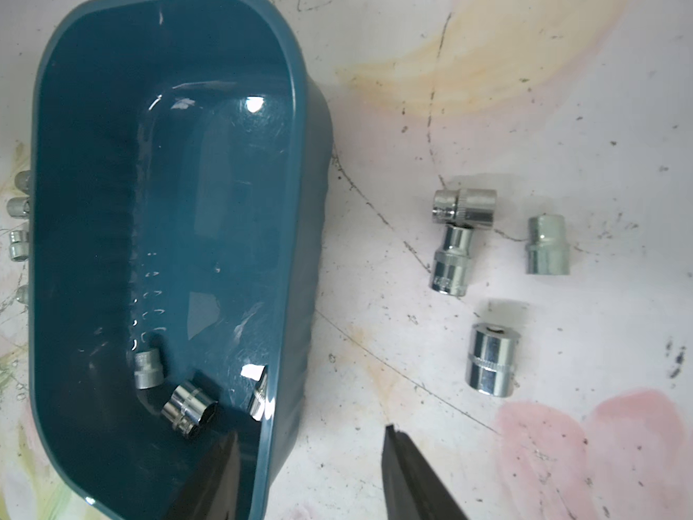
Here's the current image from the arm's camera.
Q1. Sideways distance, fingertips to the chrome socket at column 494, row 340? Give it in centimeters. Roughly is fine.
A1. Right: 8 centimeters.

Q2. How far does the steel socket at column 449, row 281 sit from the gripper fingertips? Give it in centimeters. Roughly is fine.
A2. 10 centimeters.

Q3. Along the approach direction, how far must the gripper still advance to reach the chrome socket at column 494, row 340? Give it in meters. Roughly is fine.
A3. 0.06 meters.

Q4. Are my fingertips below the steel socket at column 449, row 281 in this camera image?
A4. Yes.

